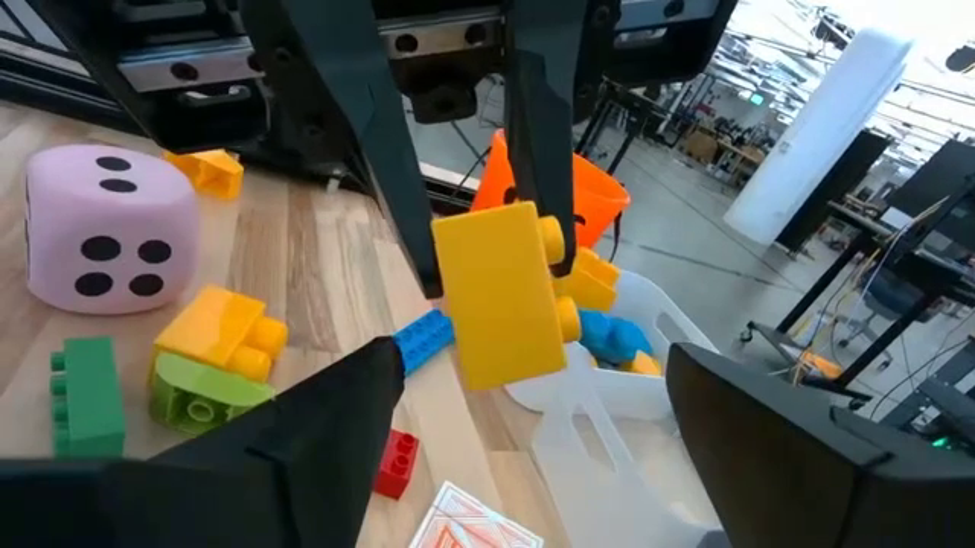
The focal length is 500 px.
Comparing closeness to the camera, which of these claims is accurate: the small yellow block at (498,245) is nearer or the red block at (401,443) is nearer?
the small yellow block is nearer
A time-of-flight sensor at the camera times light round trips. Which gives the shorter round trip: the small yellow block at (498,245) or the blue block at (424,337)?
the small yellow block
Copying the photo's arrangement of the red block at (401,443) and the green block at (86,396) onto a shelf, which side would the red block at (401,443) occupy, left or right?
right
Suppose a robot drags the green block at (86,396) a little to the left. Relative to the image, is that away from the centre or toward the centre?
away from the centre
